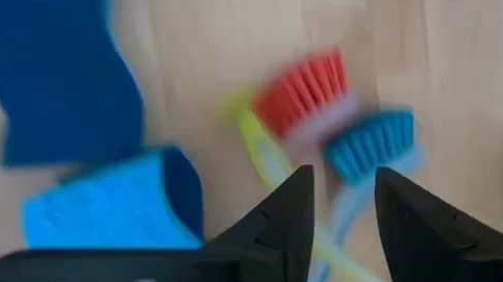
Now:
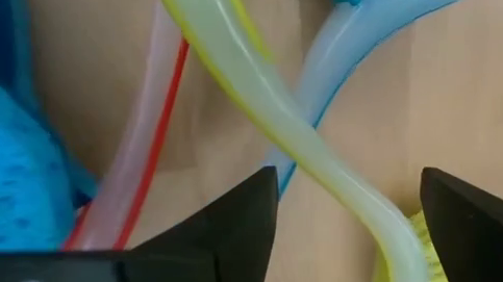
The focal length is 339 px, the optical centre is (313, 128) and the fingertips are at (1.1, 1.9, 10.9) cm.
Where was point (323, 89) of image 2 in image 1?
[345, 225]
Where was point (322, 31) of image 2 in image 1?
[338, 193]
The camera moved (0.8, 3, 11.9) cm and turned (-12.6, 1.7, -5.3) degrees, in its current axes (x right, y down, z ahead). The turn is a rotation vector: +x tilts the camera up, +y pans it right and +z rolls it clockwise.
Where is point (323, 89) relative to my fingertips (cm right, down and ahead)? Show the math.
In image 1: (345, 225)
Lens distortion: small
With the camera's turn undone = (345, 225) rotated by (12.6, -1.7, 5.3) degrees = (328, 150)
Disparity in y = 150 - 89 = 61 px
Pixels from centre = 150 - 128 = 22 px
Depth = (focal length * move down - pixels from centre * move ahead) / disparity = (339 * 3 - 22 * 11.9) / 61 = (1017 - 261.8) / 61 = 755.2 / 61 = 12.4 cm
Right of the camera = (x - centre x) * depth / focal length = (323 - 313) * 12.4 / 339 = 0.4 cm
Down from the camera = (y - centre y) * depth / focal length = (89 - 128) * 12.4 / 339 = -1.4 cm
Offset = (right, down, depth) - fingertips = (0.4, -1.4, 12.4) - (1.1, 1.9, 10.9) = (-0.7, -3.3, 1.5) cm
Would the fingertips close on that exact spot? no
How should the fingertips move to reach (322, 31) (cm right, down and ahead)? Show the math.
In image 1: (338, 193)
Lens distortion: small
With the camera's turn undone = (338, 193) rotated by (12.6, -1.7, 5.3) degrees = (325, 119)
Disparity in y = 119 - 31 = 88 px
Pixels from centre = 119 - 128 = -9 px
Depth = (focal length * move down - pixels from centre * move ahead) / disparity = (339 * 3 - (-9) * 11.9) / 88 = (1017 - (-107.1)) / 88 = 1124.1 / 88 = 12.8 cm
Right of the camera = (x - centre x) * depth / focal length = (322 - 313) * 12.8 / 339 = 0.3 cm
Down from the camera = (y - centre y) * depth / focal length = (31 - 128) * 12.8 / 339 = -3.7 cm
Offset = (right, down, depth) - fingertips = (0.3, -3.7, 12.8) - (1.1, 1.9, 10.9) = (-0.8, -5.6, 1.9) cm
Would the fingertips close on that exact spot? no
